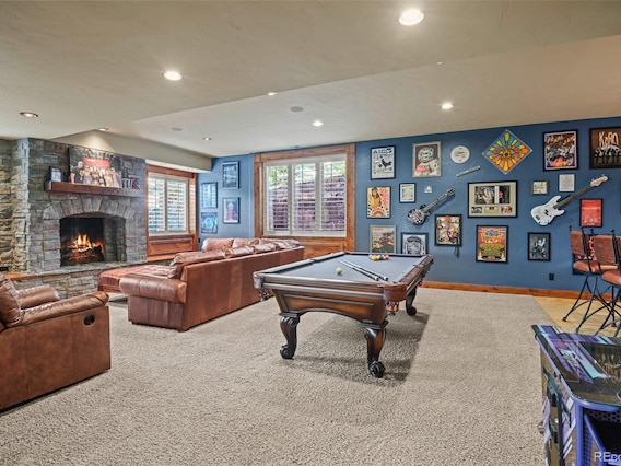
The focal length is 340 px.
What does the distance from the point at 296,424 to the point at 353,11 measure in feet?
8.25

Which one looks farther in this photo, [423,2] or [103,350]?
[103,350]

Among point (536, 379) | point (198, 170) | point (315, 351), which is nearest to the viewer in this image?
point (536, 379)

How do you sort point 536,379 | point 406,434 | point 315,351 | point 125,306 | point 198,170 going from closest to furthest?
1. point 406,434
2. point 536,379
3. point 315,351
4. point 125,306
5. point 198,170

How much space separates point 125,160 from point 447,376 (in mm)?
6566

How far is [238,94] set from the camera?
138 inches

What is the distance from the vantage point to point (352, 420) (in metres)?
2.03

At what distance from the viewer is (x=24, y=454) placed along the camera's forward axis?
69.6 inches

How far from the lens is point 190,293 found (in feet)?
12.3

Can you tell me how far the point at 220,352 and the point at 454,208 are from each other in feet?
15.5

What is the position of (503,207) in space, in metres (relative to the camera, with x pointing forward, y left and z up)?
(5.68, -3.26, 0.43)

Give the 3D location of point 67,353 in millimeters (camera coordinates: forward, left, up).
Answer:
(2478, 1763, -876)

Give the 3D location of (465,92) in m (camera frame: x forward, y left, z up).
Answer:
(4.09, -1.88, 1.71)

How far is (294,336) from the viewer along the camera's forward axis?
9.71ft

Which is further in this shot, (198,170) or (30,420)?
(198,170)

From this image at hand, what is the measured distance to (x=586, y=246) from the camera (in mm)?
3913

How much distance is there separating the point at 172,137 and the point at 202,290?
3.77 metres

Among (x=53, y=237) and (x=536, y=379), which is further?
(x=53, y=237)

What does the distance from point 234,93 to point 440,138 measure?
407 centimetres

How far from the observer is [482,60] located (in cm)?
326

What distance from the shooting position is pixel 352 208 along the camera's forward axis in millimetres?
6911

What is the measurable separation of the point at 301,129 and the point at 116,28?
149 inches

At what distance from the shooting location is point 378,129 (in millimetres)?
5860
